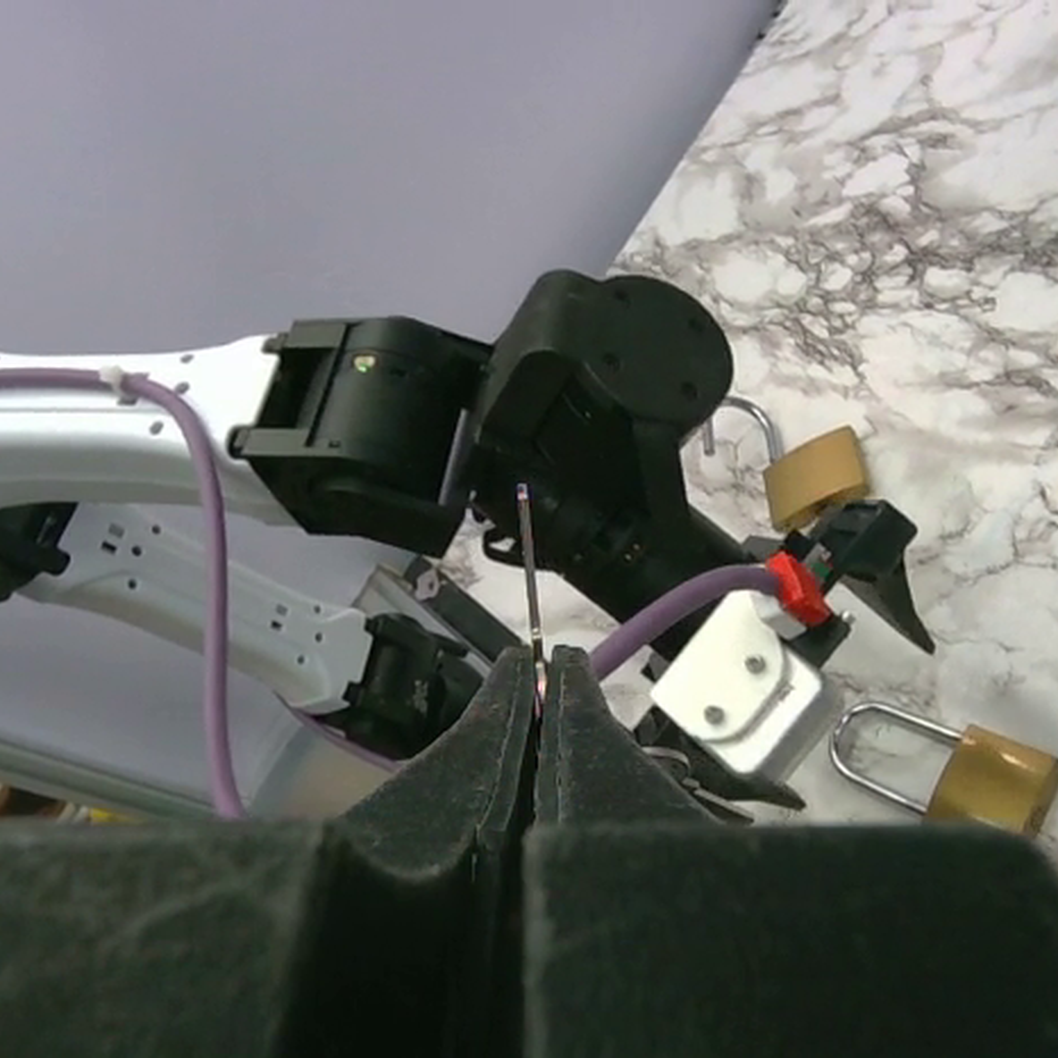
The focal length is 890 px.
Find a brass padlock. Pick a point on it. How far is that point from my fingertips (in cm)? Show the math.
Where the fingertips would meet: at (548, 668), depth ≈ 14.9 cm
Brass padlock: at (1000, 782), depth ≈ 40.9 cm
Ahead = object depth - fingertip depth = 40.9 - 14.9 = 26.0 cm
Right of the fingertips ≈ 19.8 cm
Down from the fingertips ≈ 8.8 cm
Distance = sqrt(ahead^2 + right^2 + down^2) = sqrt(26.0^2 + 19.8^2 + 8.8^2) = 33.8 cm
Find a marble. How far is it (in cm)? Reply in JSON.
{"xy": [934, 203], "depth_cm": 63.3}
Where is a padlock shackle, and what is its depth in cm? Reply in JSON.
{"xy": [945, 736], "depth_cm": 45.1}
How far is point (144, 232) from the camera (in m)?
0.710
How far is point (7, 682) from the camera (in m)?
0.756
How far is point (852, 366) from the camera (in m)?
0.613
